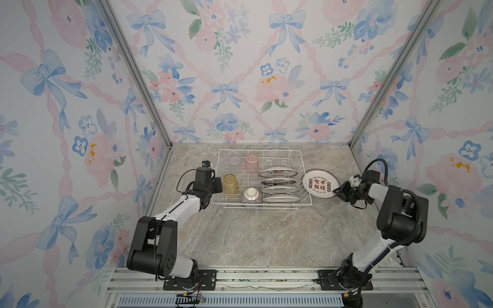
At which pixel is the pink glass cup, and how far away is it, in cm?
(254, 165), 101.8 cm
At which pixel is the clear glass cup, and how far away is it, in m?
(236, 158), 1.018 m
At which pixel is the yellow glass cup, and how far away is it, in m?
(231, 187), 0.925 m
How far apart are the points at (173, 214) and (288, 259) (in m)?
0.543
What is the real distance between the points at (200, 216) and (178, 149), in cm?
48.6
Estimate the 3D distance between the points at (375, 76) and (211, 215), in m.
1.045
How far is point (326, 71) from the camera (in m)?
0.919
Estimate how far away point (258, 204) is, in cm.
92.0
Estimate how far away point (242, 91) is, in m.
0.990
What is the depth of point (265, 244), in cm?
84.7
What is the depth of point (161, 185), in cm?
105.8
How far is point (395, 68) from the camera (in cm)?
86.5
